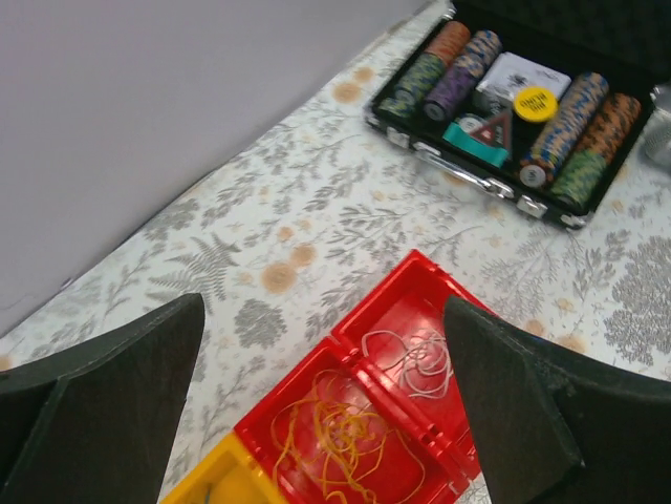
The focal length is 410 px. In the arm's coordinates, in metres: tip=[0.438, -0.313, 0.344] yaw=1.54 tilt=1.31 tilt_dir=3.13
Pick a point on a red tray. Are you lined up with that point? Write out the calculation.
Red tray: at (327, 364)
Spot straight below the gripper: (346, 395)
Gap right in the picture ~ -0.018 m
Gap up in the picture ~ 0.026 m
Picture right, in the arm's axes = (cos(yaw), sin(yaw)) = (cos(1.54), sin(1.54)) = (0.031, 1.000)
Picture up, in the arm's axes = (-sin(yaw), cos(yaw)) = (-1.000, 0.031)
Move = gap right * picture right + gap up * picture up = -0.018 * (0.031, 1.000) + 0.026 * (-1.000, 0.031) = (-0.027, -0.017) m
Target = tip + move = (0.438, -0.313) + (-0.027, -0.017) = (0.411, -0.330) m
Length of the move = sqrt((-0.027)**2 + (-0.017)**2) = 0.032 m
Lined up (within 0.02 m)? 0.032 >= 0.02, so no
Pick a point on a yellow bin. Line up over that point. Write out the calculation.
Yellow bin: at (229, 475)
Spot straight below the gripper: (346, 395)
Gap right in the picture ~ -0.121 m
Gap up in the picture ~ -0.077 m
Picture right, in the arm's axes = (cos(yaw), sin(yaw)) = (cos(1.54), sin(1.54)) = (0.031, 1.000)
Picture up, in the arm's axes = (-sin(yaw), cos(yaw)) = (-1.000, 0.031)
Move = gap right * picture right + gap up * picture up = -0.121 * (0.031, 1.000) + (-0.077) * (-1.000, 0.031) = (0.073, -0.123) m
Target = tip + move = (0.438, -0.313) + (0.073, -0.123) = (0.511, -0.436) m
Length of the move = sqrt(0.073**2 + (-0.123)**2) = 0.143 m
Lined up to begin with (within 0.02 m)? 0.143 >= 0.02, so no
